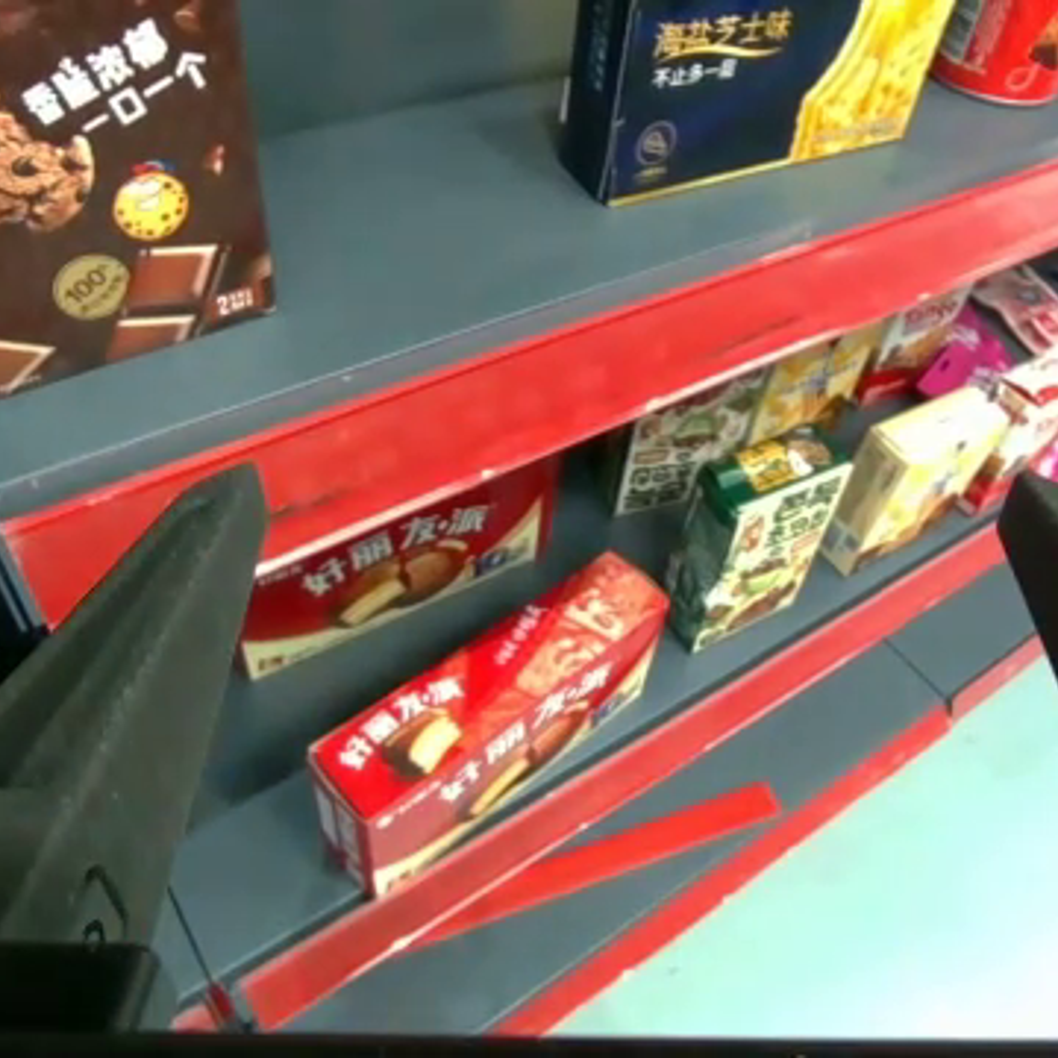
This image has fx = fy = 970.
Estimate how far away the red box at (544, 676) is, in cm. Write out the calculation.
True size ≈ 22.9 cm
Edges: (327, 835), (662, 591)
Apparent size = √((662 − 327)² + (835 − 591)²) = 414 px
Depth = focal length × true size ÷ apparent size = 970 × 22.9 ÷ 414 = 53.7 cm
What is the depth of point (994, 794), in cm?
128.1
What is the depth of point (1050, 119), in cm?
40.7
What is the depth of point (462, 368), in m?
0.28
